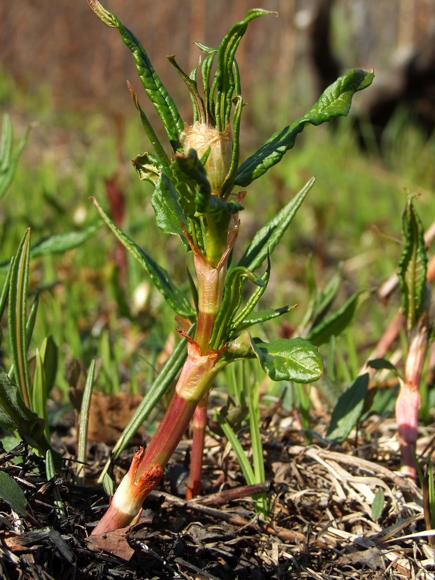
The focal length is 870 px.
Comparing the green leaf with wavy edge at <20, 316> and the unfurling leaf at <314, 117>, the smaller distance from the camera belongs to the unfurling leaf.
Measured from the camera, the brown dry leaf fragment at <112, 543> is 29.6 centimeters away.
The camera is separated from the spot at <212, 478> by 38.3 centimeters.
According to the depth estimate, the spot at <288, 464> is 38.1 centimeters from the camera.
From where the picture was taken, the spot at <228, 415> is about 36.9 centimeters away.
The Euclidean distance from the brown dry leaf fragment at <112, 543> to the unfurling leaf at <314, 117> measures 15.9 centimeters.
